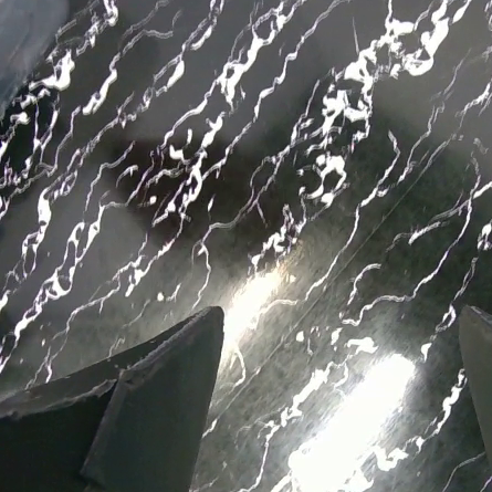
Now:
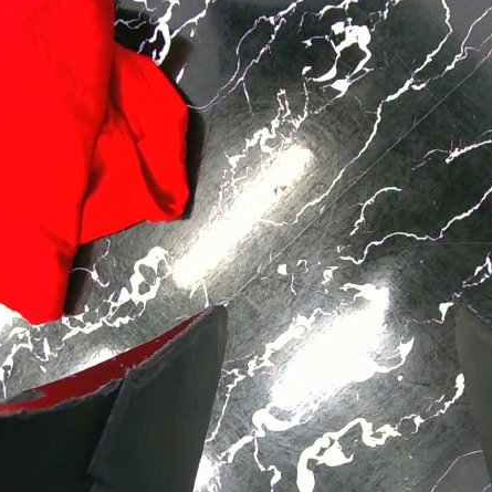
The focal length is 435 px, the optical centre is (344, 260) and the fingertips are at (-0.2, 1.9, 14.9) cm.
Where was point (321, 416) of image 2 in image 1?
[343, 451]
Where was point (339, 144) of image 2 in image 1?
[332, 239]
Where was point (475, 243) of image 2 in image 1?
[440, 298]
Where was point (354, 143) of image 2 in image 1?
[342, 237]
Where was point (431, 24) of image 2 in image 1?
[385, 151]
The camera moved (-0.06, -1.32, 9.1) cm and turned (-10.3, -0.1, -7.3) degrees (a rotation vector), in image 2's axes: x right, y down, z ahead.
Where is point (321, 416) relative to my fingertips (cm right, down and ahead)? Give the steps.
Match in image 1: (343, 451)
Lens distortion: small
With the camera's turn undone = (343, 451) rotated by (10.3, 0.1, 7.3) degrees = (326, 362)
Disparity in y = 362 - 416 = -54 px
Pixels from centre = 362 - 260 = 102 px
Depth = (focal length × move down - pixels from centre × move ahead) / disparity = (435 × (-1.32) - 102 × 9.1) / (-54) = (-574.2 - 928.2) / (-54) = -1502.4 / (-54) = 27.8 cm
Right of the camera = (x - centre x) × depth / focal length = (321 - 344) × 27.8 / 435 = -1.5 cm
Down from the camera = (y - centre y) × depth / focal length = (416 - 260) × 27.8 / 435 = 10.0 cm
Offset = (right, down, depth) - fingertips = (-1.5, 10.0, 27.8) - (-0.2, 1.9, 14.9) = (-1.3, 8.1, 12.9) cm
Would closing now pinch that exact spot? no
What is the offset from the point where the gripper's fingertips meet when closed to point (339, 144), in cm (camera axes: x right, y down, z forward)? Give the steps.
Match in image 1: (332, 239)
Lens distortion: small
With the camera's turn undone = (332, 239) rotated by (10.3, 0.1, 7.3) degrees = (340, 158)
Disparity in y = 158 - 144 = 14 px
Pixels from centre = 158 - 260 = -102 px
Depth = (focal length × move down - pixels from centre × move ahead) / disparity = (435 × (-1.32) - (-102) × 9.1) / 14 = (-574.2 - (-928.2)) / 14 = 354 / 14 = 25.3 cm
Right of the camera = (x - centre x) × depth / focal length = (339 - 344) × 25.3 / 435 = -0.3 cm
Down from the camera = (y - centre y) × depth / focal length = (144 - 260) × 25.3 / 435 = -6.7 cm
Offset = (right, down, depth) - fingertips = (-0.3, -6.7, 25.3) - (-0.2, 1.9, 14.9) = (-0.1, -8.6, 10.4) cm
Would closing now pinch that exact spot? no
